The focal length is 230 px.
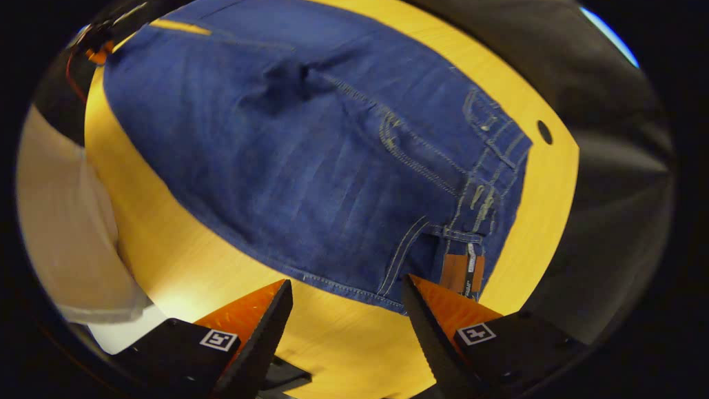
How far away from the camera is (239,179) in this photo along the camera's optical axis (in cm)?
16.9

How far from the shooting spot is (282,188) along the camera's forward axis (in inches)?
6.86

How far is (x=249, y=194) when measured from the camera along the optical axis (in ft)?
0.554

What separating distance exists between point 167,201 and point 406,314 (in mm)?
252

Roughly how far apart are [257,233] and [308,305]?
3.17 inches

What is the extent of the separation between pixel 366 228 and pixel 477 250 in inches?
4.48

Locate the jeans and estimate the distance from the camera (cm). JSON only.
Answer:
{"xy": [291, 141], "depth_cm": 18.2}

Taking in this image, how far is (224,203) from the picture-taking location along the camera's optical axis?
0.536 feet

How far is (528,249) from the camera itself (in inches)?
8.34

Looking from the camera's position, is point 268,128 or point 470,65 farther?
point 470,65

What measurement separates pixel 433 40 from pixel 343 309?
0.440 m

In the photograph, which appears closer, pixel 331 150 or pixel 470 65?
pixel 331 150

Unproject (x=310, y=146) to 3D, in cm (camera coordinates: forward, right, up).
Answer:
(18.5, -3.8, 5.2)

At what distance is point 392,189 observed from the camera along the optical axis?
0.611 feet

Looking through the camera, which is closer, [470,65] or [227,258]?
[227,258]

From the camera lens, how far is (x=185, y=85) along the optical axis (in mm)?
167

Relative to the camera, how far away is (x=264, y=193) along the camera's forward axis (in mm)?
171

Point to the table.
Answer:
[546, 211]

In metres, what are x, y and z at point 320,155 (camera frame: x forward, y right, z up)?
(0.185, -0.029, 0.043)
